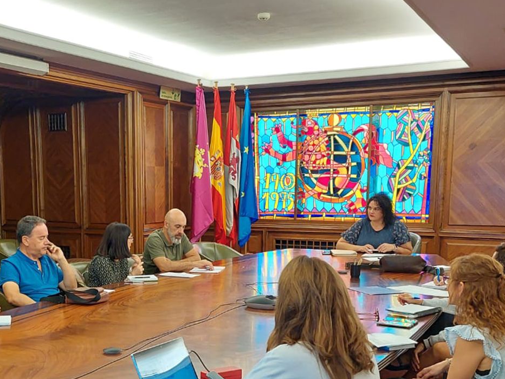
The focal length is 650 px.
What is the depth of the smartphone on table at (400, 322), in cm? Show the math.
Edge pixels: (378, 320), (416, 324)
Physical size ≈ 19.1 cm
Size in pixels = √((416 - 378)² + (324 - 320)²) = 38 px
Depth = focal length × physical size / size in pixels = 650 × 19.1 / 38 = 326.7 cm
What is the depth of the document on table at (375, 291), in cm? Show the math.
Edge pixels: (350, 289), (397, 290)
Physical size ≈ 30.1 cm
Size in pixels = √((397 - 350)² + (290 - 289)²) = 47 px
Depth = focal length × physical size / size in pixels = 650 × 30.1 / 47 = 416.3 cm
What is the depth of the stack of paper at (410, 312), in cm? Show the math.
Edge pixels: (386, 309), (439, 312)
Physical size ≈ 28.1 cm
Size in pixels = √((439 - 386)² + (312 - 309)²) = 53 px
Depth = focal length × physical size / size in pixels = 650 × 28.1 / 53 = 344.6 cm
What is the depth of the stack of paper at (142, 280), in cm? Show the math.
Edge pixels: (125, 280), (158, 279)
Physical size ≈ 23.3 cm
Size in pixels = √((158 - 125)² + (280 - 279)²) = 33 px
Depth = focal length × physical size / size in pixels = 650 × 23.3 / 33 = 458.9 cm
